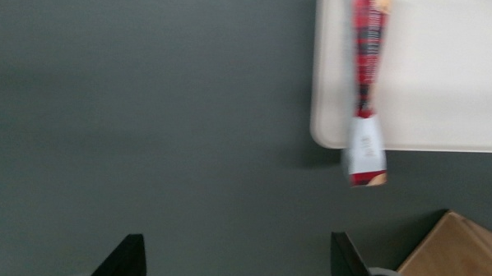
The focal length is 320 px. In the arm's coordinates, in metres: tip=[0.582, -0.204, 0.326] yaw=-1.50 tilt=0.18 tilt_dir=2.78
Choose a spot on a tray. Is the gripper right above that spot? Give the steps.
Tray: at (453, 39)
Where the gripper would land: (265, 97)
Offset right in the picture ≈ 0.251 m
Offset up in the picture ≈ 0.083 m
Picture right, in the arm's axes = (cos(yaw), sin(yaw)) = (cos(-1.50), sin(-1.50)) = (0.071, -0.997)
Picture up, in the arm's axes = (-sin(yaw), cos(yaw)) = (0.997, 0.071)
Move = offset right * picture right + offset up * picture up = 0.251 * (0.071, -0.997) + 0.083 * (0.997, 0.071) = (0.101, -0.244) m
Goal = tip + move = (0.582, -0.204) + (0.101, -0.244) = (0.683, -0.448) m
Distance to move = sqrt(0.101^2 + (-0.244)^2) = 0.264 m
Lined up (within 0.02 m)? 0.264 >= 0.02, so no
